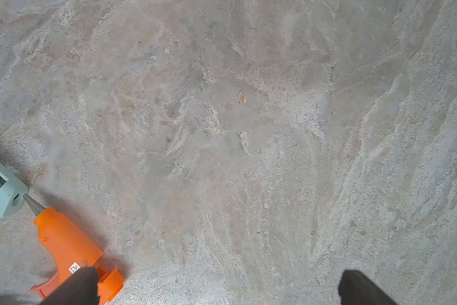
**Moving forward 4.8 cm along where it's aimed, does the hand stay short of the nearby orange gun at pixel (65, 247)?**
Yes.

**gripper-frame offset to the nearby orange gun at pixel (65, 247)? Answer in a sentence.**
Measured from the fingertips in the end effector's frame, the nearby orange gun at pixel (65, 247) lies 147 mm to the left, 117 mm down and 114 mm forward.

